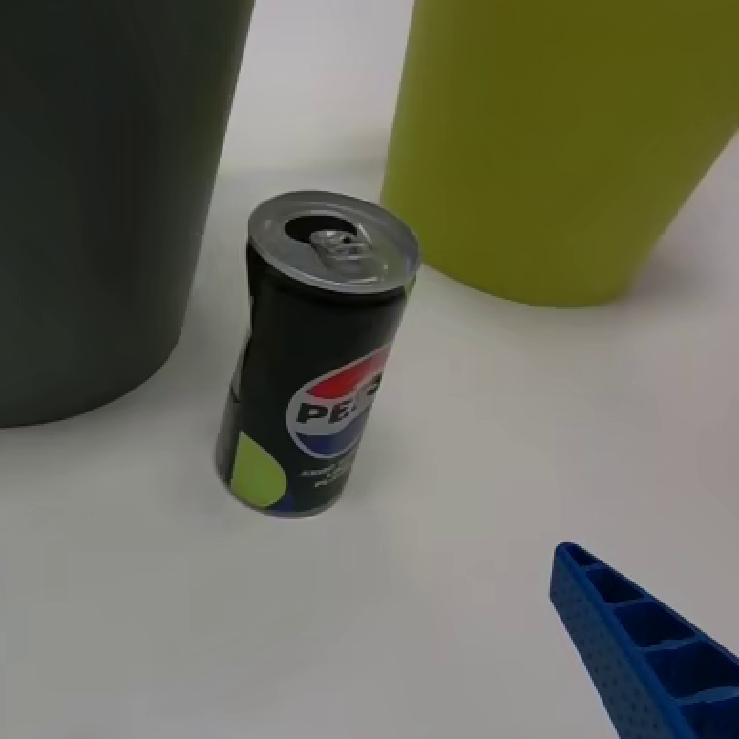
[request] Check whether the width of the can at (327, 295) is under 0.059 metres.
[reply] yes
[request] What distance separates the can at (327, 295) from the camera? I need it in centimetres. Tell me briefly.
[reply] The can at (327, 295) lies at roughly 20.7 centimetres from the camera.
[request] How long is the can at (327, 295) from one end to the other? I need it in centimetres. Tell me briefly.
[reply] Lengthwise, the can at (327, 295) comes in at around 11.2 centimetres.
